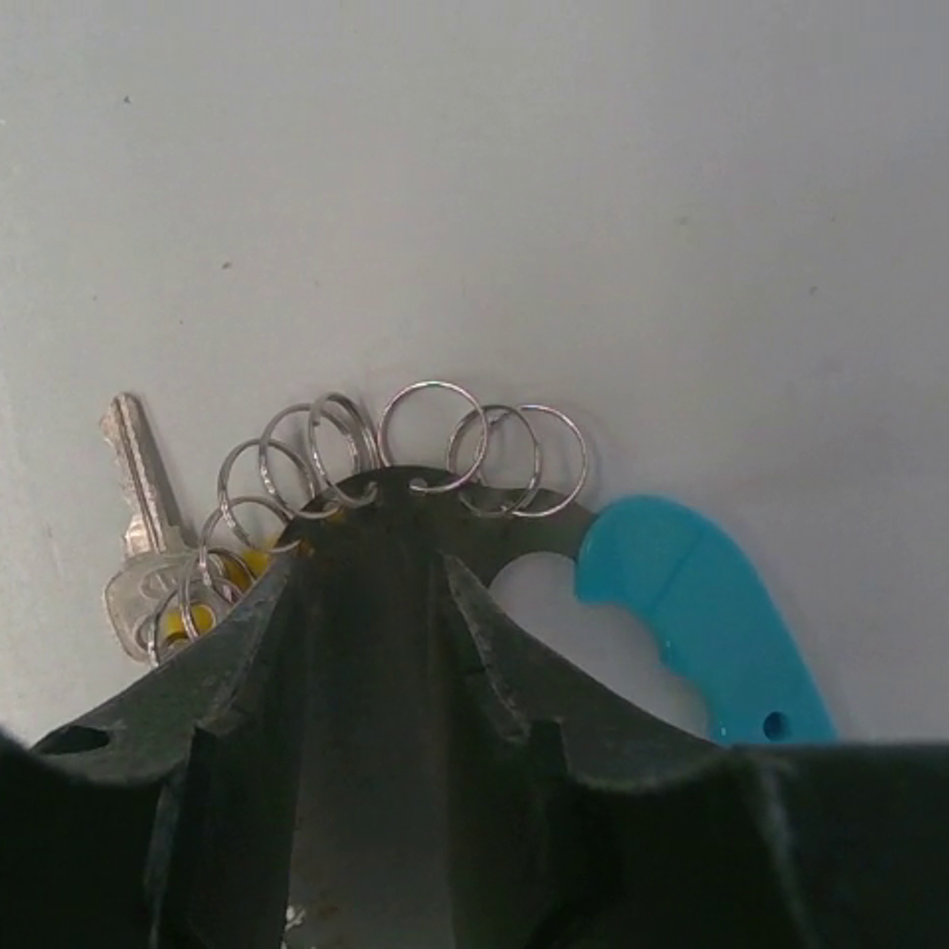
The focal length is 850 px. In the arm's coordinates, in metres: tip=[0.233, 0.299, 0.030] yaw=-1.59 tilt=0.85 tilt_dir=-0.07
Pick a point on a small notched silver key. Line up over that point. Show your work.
Small notched silver key: at (157, 544)
Spot straight below the gripper: (360, 557)
Error right in the image ≈ -0.040 m
Error up in the image ≈ 0.003 m
Image right, in the arm's axes = (cos(yaw), sin(yaw)) = (cos(-1.59), sin(-1.59)) = (-0.019, -1.000)
Image up, in the arm's axes = (-sin(yaw), cos(yaw)) = (1.000, -0.019)
Move = error right × image right + error up × image up = -0.040 × (-0.019, -1.000) + 0.003 × (1.000, -0.019) = (0.004, 0.040) m
Target = tip + move = (0.233, 0.299) + (0.004, 0.040) = (0.237, 0.339) m
Length of the move = √(0.004² + 0.040²) = 0.040 m
Lined up before the move (within 0.02 m)? 0.040 ≥ 0.02, so no
